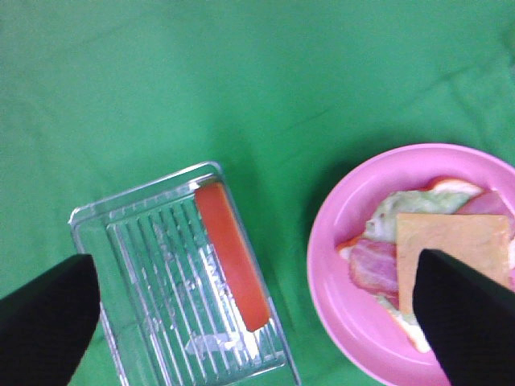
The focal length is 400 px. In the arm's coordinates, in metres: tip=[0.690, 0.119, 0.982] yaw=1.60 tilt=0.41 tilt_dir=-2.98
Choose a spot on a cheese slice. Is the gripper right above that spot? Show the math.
Cheese slice: at (476, 239)
Where the gripper would land: (265, 222)
Gap right in the picture ≈ 0.172 m
Gap up in the picture ≈ -0.007 m
Picture right, in the arm's axes = (cos(yaw), sin(yaw)) = (cos(1.60), sin(1.60)) = (-0.029, 1.000)
Picture up, in the arm's axes = (-sin(yaw), cos(yaw)) = (-1.000, -0.029)
Move = gap right × picture right + gap up × picture up = 0.172 × (-0.029, 1.000) + (-0.007) × (-1.000, -0.029) = (0.002, 0.172) m
Goal = tip + move = (0.690, 0.119) + (0.002, 0.172) = (0.692, 0.291) m
Length of the move = √(0.002² + 0.172²) = 0.172 m
Lined up (within 0.02 m)? 0.172 ≥ 0.02, so no
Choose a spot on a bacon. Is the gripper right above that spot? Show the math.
Bacon: at (372, 261)
Where the gripper would land: (265, 222)
Gap right in the picture ≈ 0.090 m
Gap up in the picture ≈ -0.028 m
Picture right, in the arm's axes = (cos(yaw), sin(yaw)) = (cos(1.60), sin(1.60)) = (-0.029, 1.000)
Picture up, in the arm's axes = (-sin(yaw), cos(yaw)) = (-1.000, -0.029)
Move = gap right × picture right + gap up × picture up = 0.090 × (-0.029, 1.000) + (-0.028) × (-1.000, -0.029) = (0.025, 0.091) m
Goal = tip + move = (0.690, 0.119) + (0.025, 0.091) = (0.715, 0.210) m
Length of the move = √(0.025² + 0.091²) = 0.094 m
Lined up (within 0.02 m)? 0.094 ≥ 0.02, so no
